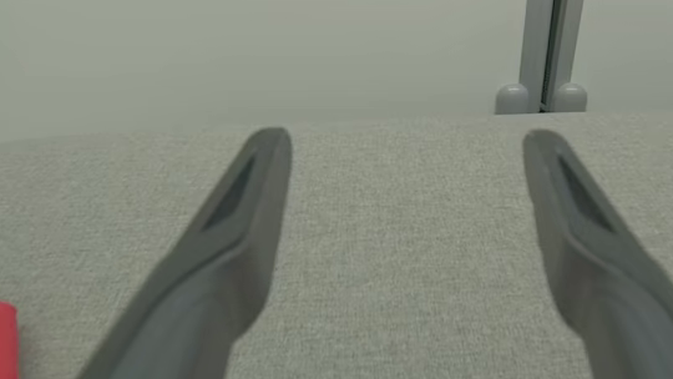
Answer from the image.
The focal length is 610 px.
Q1. Is the point at [519, 231] further away from the camera than the point at [29, 100]?
A1. nope

Q2. The point at [156, 186] is how far from the camera? Give it in millimetres.
A2. 378

Q3. the depth at the point at [347, 158]? Give it in millimetres.
A3. 384

Q4. How distant is the point at [347, 158] from the point at [156, 186]? Give it in millimetres.
A4. 112

Q5. Is the camera more than 36 millimeters away from the point at [647, 373]?
A5. yep

